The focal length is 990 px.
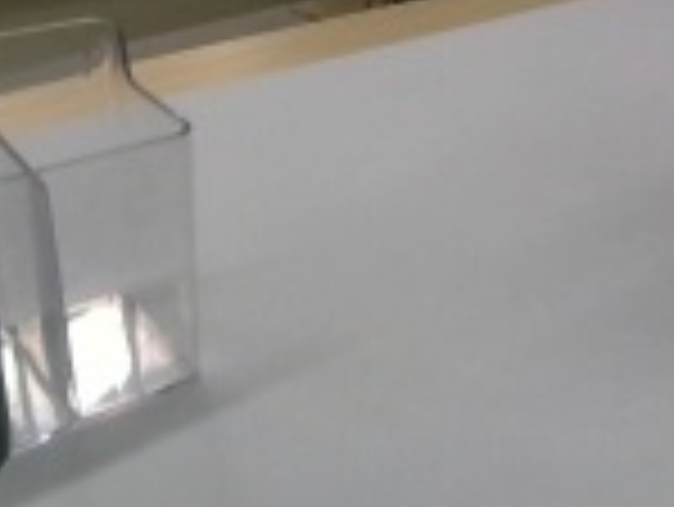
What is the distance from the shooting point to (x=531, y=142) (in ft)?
1.519

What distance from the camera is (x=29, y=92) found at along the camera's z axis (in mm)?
291

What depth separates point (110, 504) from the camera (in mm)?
268

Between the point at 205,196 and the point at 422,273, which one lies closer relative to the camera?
the point at 422,273

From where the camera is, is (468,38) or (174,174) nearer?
(174,174)

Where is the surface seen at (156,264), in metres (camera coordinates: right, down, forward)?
(-0.051, 0.003, 0.278)

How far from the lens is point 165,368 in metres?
0.299

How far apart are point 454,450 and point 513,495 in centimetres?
2.3

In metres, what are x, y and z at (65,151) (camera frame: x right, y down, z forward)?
(-0.083, -0.031, 0.300)

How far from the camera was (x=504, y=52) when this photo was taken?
56.1 cm

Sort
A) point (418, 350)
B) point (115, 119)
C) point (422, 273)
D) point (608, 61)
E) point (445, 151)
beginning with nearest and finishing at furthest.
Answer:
point (115, 119) → point (418, 350) → point (422, 273) → point (445, 151) → point (608, 61)

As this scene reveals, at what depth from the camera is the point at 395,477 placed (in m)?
0.280

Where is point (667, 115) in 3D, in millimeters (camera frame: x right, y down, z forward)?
(168, -70, 493)

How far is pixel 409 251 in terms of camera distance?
1.242 feet

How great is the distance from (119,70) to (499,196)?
0.607 ft

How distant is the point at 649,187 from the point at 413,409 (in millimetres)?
185

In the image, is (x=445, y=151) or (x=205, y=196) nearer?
(x=205, y=196)

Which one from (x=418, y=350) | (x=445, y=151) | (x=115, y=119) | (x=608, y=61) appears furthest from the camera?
(x=608, y=61)

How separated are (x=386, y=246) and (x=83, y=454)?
0.148 metres

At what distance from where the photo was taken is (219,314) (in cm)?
34.2

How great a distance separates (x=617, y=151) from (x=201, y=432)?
0.256 metres

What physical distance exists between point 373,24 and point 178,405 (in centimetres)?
41.0

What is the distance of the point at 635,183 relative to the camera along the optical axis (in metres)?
0.430
